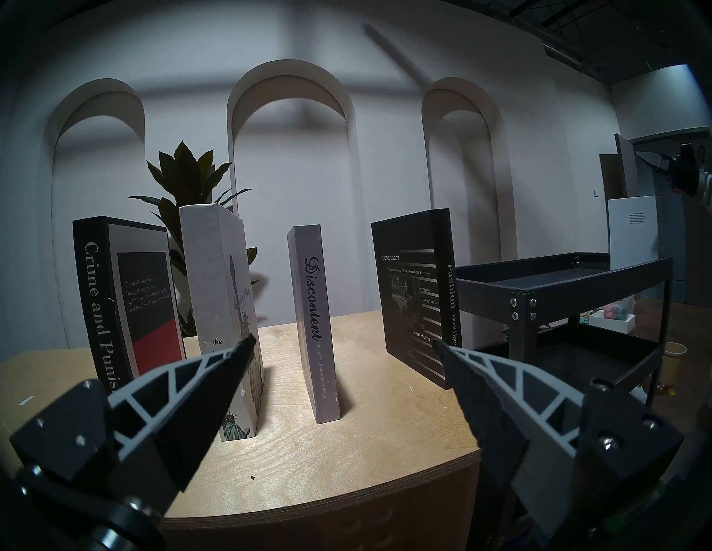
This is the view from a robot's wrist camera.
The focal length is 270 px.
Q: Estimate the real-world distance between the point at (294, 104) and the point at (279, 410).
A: It comes to 6.5 ft.
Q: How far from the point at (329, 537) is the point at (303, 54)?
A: It comes to 7.1 ft.
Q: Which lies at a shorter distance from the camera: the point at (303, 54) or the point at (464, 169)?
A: The nearer one is the point at (303, 54).
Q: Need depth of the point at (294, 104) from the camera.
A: Roughly 5.8 ft.
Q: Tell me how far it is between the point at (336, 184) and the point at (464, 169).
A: Roughly 3.6 ft.
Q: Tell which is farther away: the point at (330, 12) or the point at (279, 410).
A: The point at (330, 12) is farther.
